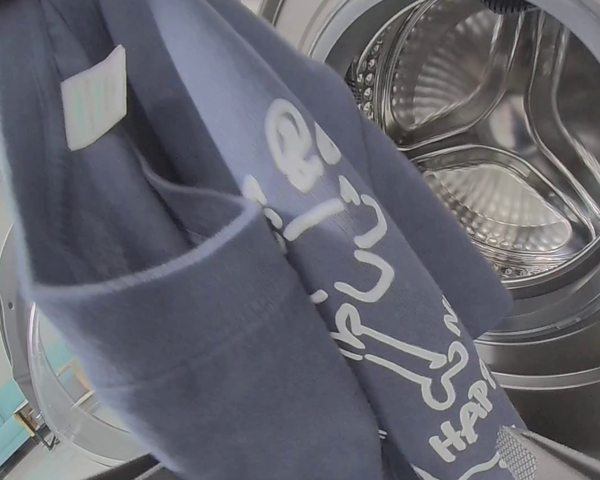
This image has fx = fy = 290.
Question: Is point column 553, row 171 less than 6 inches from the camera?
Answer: Nope.

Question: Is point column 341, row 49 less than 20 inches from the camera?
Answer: Yep.

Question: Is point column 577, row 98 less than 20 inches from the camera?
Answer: Yep.

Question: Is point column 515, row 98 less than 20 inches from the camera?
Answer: Yep.

